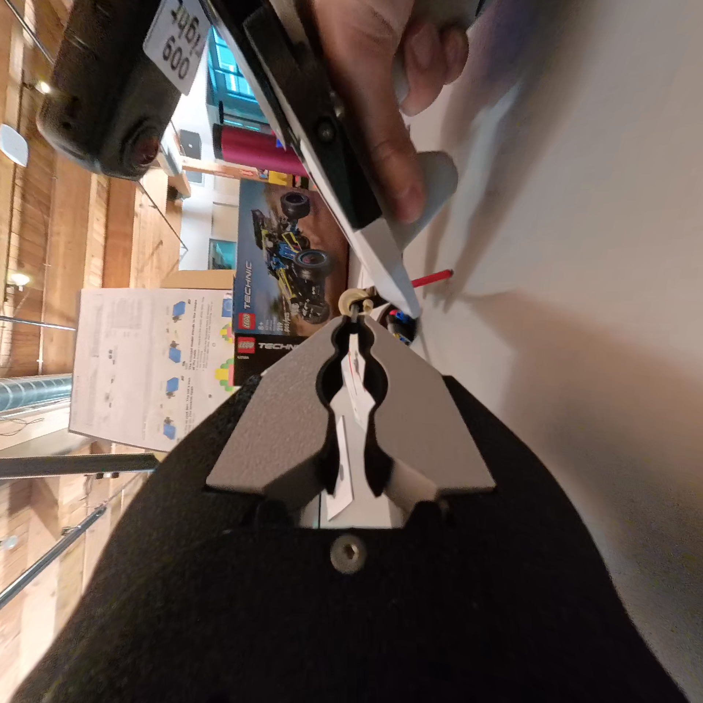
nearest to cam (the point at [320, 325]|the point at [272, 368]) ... The point at [272, 368].
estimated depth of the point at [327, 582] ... 0.047 m.
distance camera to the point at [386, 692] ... 0.037 m.
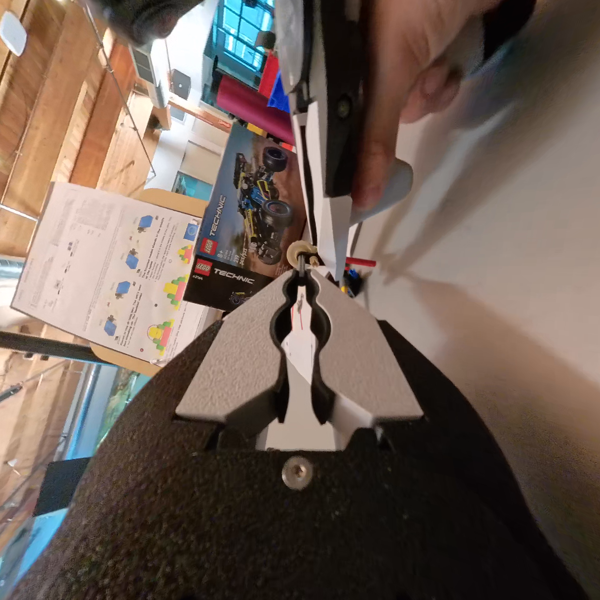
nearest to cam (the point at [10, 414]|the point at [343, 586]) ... The point at [343, 586].
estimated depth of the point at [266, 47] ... 4.186 m.
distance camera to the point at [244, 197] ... 0.362 m.
